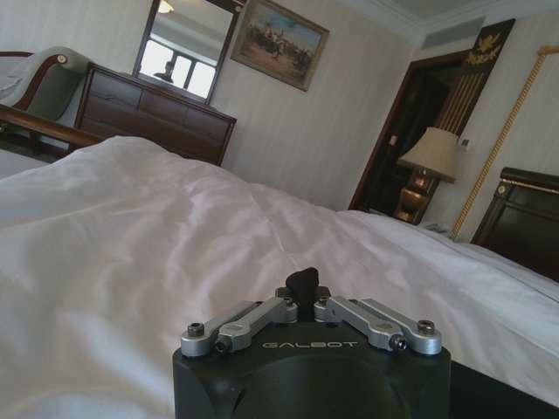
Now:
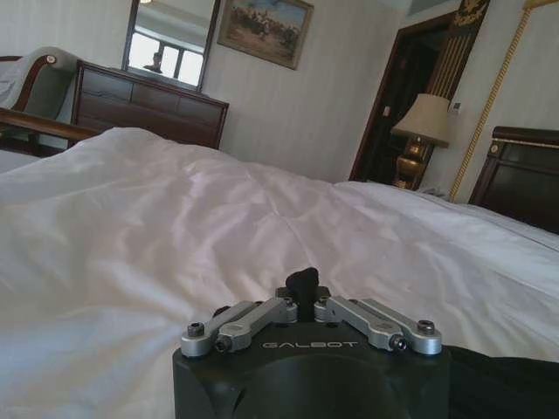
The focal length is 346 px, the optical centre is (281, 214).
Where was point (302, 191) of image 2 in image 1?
[307, 221]
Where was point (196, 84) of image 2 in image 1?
[205, 96]
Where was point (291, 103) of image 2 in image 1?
[298, 124]
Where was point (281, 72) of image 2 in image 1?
[291, 93]
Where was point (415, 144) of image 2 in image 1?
[420, 177]
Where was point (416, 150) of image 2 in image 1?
[421, 183]
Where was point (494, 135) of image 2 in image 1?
[502, 176]
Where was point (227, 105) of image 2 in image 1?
[234, 120]
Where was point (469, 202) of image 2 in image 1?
[472, 241]
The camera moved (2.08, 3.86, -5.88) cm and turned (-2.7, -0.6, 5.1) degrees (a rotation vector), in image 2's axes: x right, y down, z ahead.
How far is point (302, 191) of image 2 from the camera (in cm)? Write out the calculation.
In image 1: (307, 221)
Lens distortion: small
Corrected for the turn = (307, 221) rotated by (2.7, 0.6, -5.1) degrees = (310, 202)
Parallax in y = 202 - 191 = 11 px
Pixels from centre = 202 - 214 = -12 px
Depth = (focal length × move down - pixels from centre × move ahead) / parallax = (346 × 3.86 - (-12) × (-5.88)) / 11 = (1335.56 - 70.56) / 11 = 1265 / 11 = 115.0 cm
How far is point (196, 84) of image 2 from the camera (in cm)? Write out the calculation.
In image 1: (205, 96)
Lens distortion: small
Corrected for the turn = (205, 96) rotated by (2.7, 0.6, -5.1) degrees = (196, 85)
Parallax in y = 85 - 84 = 1 px, too small to triangulate
Estimated depth ≈ 320.1 cm
